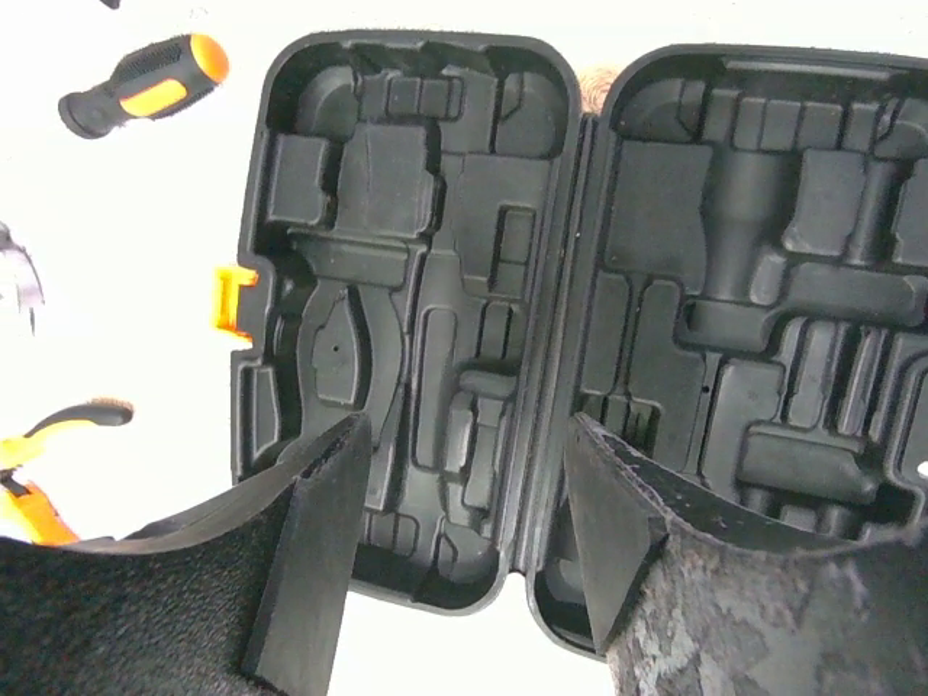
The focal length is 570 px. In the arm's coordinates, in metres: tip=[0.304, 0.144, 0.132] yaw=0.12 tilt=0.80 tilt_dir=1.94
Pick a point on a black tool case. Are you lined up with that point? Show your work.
Black tool case: at (688, 267)
Spot straight below the gripper: (526, 373)
Offset right in the picture ≈ 0.065 m
Offset up in the picture ≈ 0.045 m
Picture right, in the arm's axes = (cos(yaw), sin(yaw)) = (cos(0.12), sin(0.12)) = (0.993, 0.120)
Picture up, in the arm's axes = (-sin(yaw), cos(yaw)) = (-0.120, 0.993)
Move = offset right * picture right + offset up * picture up = 0.065 * (0.993, 0.120) + 0.045 * (-0.120, 0.993) = (0.059, 0.052) m
Goal = tip + move = (0.304, 0.144) + (0.059, 0.052) = (0.363, 0.196) m
Length of the move = sqrt(0.059^2 + 0.052^2) = 0.079 m
Lined up (within 0.02 m)? 0.079 >= 0.02, so no
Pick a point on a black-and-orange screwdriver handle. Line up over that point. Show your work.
Black-and-orange screwdriver handle: at (163, 79)
Spot straight below the gripper: (526, 373)
Offset right in the picture ≈ -0.175 m
Offset up in the picture ≈ 0.138 m
Picture right, in the arm's axes = (cos(yaw), sin(yaw)) = (cos(0.12), sin(0.12)) = (0.993, 0.120)
Picture up, in the arm's axes = (-sin(yaw), cos(yaw)) = (-0.120, 0.993)
Move = offset right * picture right + offset up * picture up = -0.175 * (0.993, 0.120) + 0.138 * (-0.120, 0.993) = (-0.190, 0.116) m
Goal = tip + move = (0.304, 0.144) + (-0.190, 0.116) = (0.114, 0.260) m
Length of the move = sqrt((-0.190)^2 + 0.116^2) = 0.223 m
Lined up to begin with (within 0.02 m)? 0.223 >= 0.02, so no
